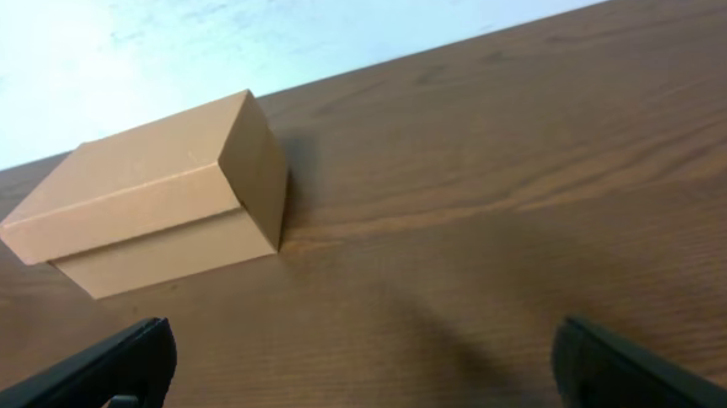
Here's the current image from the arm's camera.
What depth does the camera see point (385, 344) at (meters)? Roughly 0.261 m from the viewpoint.
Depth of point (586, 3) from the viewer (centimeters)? Roughly 53.1 cm from the viewpoint.
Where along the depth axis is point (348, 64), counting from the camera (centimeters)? Roughly 60.1 cm.
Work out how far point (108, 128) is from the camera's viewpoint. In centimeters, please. It's roughly 69.2 cm from the lens.
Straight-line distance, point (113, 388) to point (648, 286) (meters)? It comes to 0.271 m.
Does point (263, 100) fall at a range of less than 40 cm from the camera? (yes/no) no
